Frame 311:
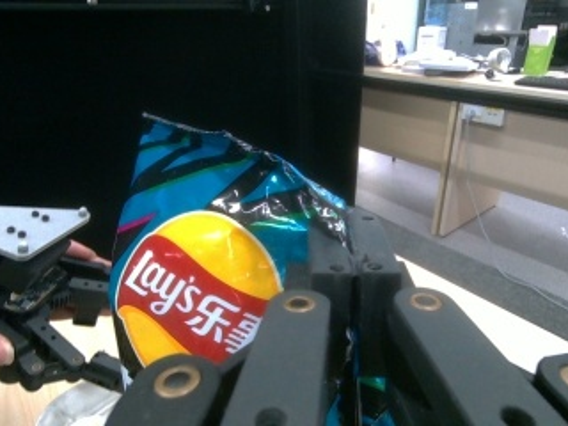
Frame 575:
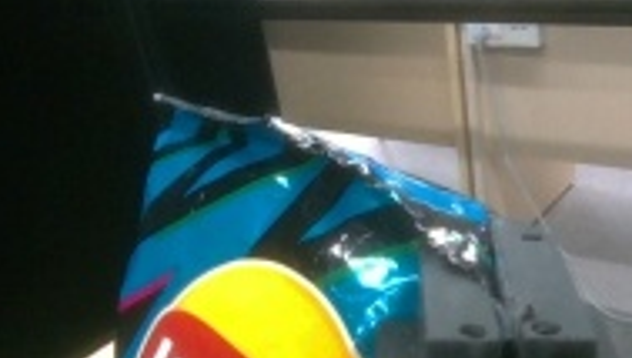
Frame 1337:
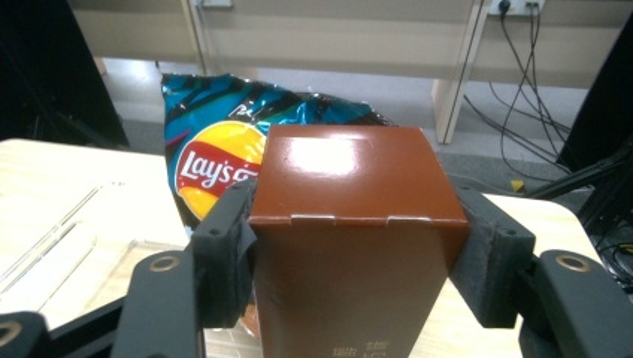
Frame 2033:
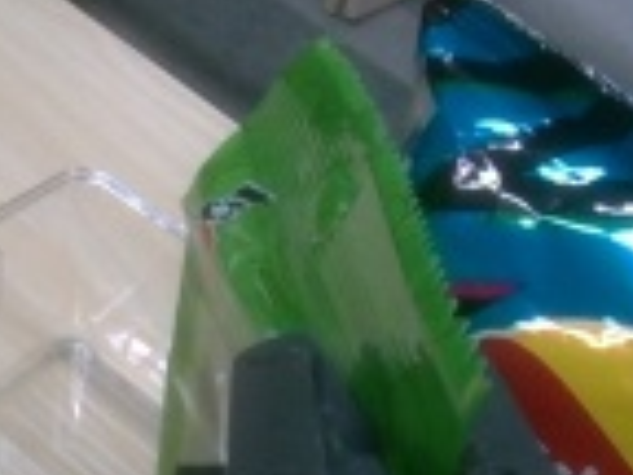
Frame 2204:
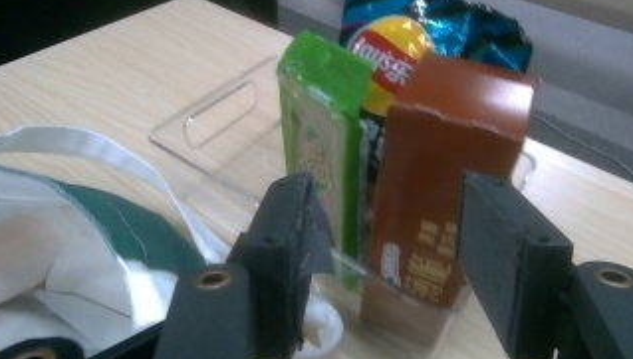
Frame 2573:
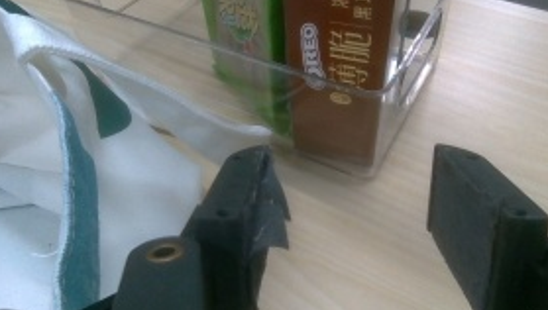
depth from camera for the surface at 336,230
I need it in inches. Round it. I'd say 10 inches.
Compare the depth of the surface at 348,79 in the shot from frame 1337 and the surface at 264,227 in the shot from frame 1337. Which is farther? The surface at 348,79 in the shot from frame 1337, it's more distant.
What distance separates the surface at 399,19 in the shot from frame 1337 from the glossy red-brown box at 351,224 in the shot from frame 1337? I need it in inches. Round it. Around 54 inches.
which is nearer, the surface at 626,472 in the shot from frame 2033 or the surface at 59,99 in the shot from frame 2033 I'd say the surface at 626,472 in the shot from frame 2033.
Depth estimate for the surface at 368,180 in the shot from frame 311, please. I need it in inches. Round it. Around 97 inches.
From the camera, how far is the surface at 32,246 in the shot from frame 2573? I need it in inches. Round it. The surface at 32,246 in the shot from frame 2573 sits about 11 inches away.
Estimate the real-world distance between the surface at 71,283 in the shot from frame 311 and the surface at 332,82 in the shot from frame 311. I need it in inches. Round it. The distance is about 50 inches.
